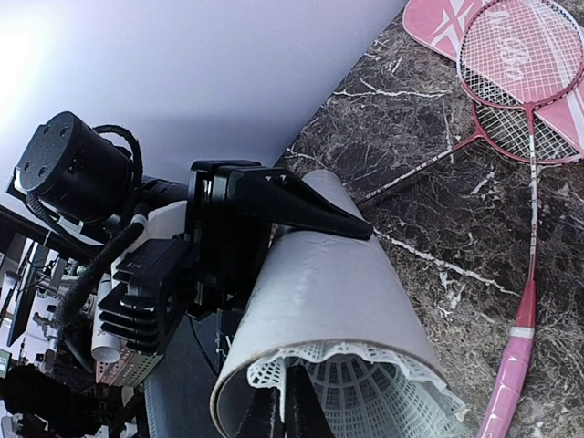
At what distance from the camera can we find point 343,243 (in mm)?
147

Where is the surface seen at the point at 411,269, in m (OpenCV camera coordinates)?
(0.148, 0.058, 0.340)

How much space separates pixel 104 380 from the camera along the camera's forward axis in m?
0.644

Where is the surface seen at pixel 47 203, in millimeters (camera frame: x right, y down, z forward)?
(-140, -10, 149)

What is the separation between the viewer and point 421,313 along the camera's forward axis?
307mm

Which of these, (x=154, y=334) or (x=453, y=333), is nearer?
(x=154, y=334)

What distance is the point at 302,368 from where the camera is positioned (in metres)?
0.088

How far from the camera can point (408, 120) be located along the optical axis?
44.0 cm

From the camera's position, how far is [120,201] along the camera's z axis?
0.610 feet

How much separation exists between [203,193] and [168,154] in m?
0.516

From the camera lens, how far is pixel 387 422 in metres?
0.098

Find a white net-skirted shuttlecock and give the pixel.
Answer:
(392,397)

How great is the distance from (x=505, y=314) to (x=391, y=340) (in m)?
0.256

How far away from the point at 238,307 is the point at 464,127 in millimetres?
365

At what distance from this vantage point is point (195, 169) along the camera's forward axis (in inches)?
6.64

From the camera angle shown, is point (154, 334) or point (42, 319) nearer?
point (154, 334)

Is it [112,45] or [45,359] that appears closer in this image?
[112,45]

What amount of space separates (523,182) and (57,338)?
4.052m
